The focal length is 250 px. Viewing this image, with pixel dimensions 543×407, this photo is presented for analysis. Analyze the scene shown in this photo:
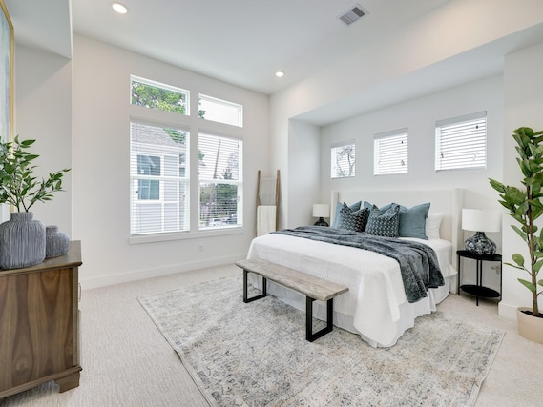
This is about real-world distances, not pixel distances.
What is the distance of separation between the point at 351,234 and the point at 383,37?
8.44ft

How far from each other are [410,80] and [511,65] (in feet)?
3.15

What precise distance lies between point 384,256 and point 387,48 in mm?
2653

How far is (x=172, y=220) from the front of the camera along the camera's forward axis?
4121 millimetres

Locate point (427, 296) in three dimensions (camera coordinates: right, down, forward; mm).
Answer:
(1538, 921, 2416)

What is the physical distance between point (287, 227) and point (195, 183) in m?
1.83

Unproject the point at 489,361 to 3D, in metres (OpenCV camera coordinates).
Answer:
(1.60, 1.16, 1.78)

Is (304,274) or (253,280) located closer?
(304,274)

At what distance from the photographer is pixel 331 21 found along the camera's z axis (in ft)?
9.62

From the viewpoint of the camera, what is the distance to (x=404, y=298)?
212 centimetres

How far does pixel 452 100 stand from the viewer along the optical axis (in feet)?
11.1

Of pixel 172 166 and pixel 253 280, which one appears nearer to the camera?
pixel 253 280

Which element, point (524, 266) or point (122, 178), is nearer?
point (524, 266)

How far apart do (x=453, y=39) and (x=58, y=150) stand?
447cm

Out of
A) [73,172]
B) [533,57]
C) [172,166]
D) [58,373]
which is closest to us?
[58,373]

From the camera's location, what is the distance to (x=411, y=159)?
12.5 ft

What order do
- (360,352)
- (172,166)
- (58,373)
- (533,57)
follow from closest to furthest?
(58,373) → (360,352) → (533,57) → (172,166)

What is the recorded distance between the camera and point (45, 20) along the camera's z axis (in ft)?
7.75

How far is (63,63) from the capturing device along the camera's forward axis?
2.97 metres

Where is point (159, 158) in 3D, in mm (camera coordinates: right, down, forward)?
(-1733, -701, 3981)

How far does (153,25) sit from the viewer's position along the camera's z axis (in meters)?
3.09

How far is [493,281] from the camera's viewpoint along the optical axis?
300cm

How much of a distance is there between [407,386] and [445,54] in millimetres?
3126
